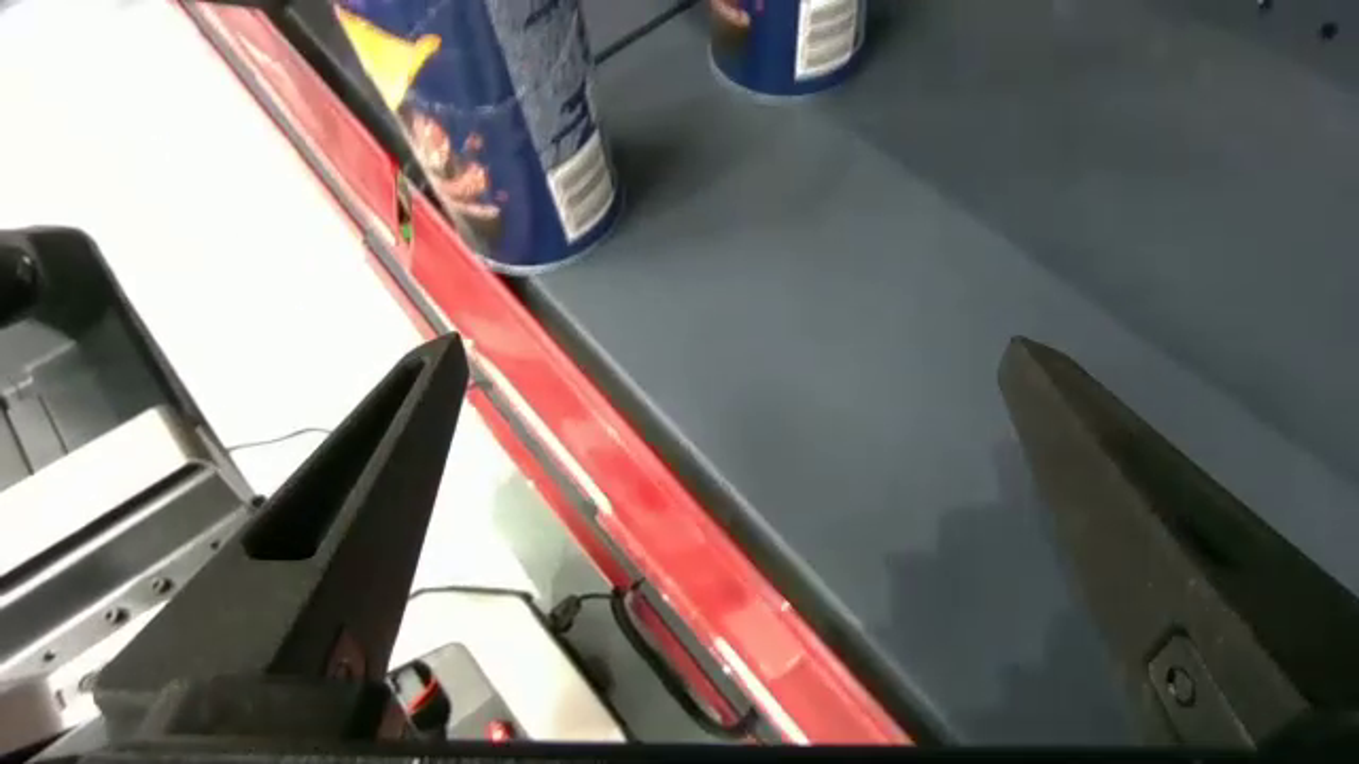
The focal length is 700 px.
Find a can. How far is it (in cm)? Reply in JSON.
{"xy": [786, 45], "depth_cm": 25.3}
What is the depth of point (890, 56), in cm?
27.8
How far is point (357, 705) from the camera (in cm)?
6.7
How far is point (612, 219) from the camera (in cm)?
25.5
